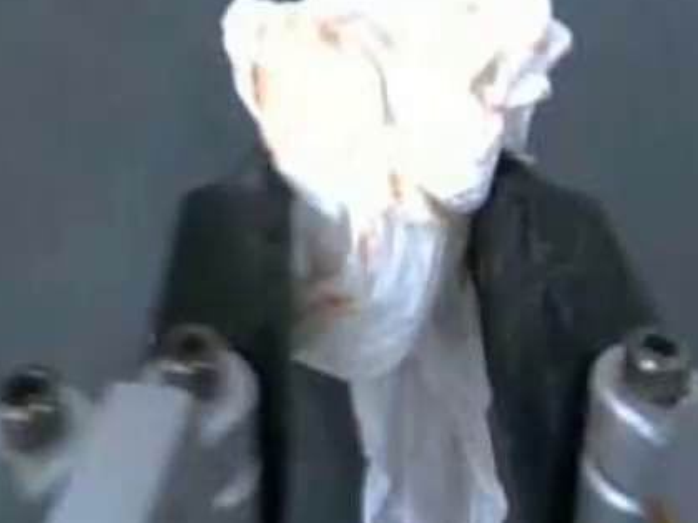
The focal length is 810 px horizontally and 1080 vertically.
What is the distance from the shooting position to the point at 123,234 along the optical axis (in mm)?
122

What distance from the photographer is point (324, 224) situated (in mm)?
107

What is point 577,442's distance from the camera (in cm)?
9.0

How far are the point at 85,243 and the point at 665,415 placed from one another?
0.082m

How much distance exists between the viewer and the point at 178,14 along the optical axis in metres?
0.137

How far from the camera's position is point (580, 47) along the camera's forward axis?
6.12 inches

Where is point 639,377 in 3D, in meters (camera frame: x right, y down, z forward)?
(0.029, 0.009, 0.084)

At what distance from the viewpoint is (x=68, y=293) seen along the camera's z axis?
0.118 m

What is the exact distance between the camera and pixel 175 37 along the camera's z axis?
5.34 inches

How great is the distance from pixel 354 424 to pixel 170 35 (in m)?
0.058

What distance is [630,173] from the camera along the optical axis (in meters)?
0.148

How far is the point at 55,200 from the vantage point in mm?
122

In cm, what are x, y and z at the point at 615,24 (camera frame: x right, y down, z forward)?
(5.2, -3.5, 15.9)

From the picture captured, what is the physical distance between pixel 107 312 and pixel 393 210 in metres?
0.044

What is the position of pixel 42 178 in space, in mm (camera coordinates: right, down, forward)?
(-47, -10, 122)
